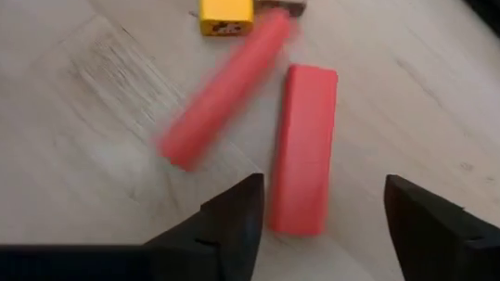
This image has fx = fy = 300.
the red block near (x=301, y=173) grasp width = 2.4 centimeters
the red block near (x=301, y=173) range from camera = 13.2 centimeters
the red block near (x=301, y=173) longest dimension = 7.6 centimeters
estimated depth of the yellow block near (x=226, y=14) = 13.5 centimeters
